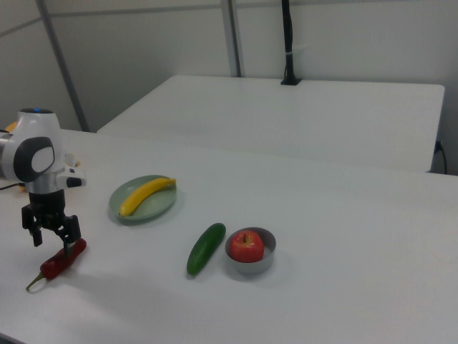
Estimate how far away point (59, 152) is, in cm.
95.5
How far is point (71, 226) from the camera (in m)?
1.00
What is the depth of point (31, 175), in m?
0.86
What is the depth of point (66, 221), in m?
0.99
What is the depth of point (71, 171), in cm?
99.6
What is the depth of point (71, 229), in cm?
99.7
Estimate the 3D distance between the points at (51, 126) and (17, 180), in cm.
13.7
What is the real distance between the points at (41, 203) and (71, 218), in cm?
7.3
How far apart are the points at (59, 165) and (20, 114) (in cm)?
13.5
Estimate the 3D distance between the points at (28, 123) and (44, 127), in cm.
3.2
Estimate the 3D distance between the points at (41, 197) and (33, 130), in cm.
16.6
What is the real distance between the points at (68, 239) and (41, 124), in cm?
28.2
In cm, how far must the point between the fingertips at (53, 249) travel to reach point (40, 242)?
4.3
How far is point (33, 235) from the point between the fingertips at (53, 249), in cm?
5.8
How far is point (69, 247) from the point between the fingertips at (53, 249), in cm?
6.2
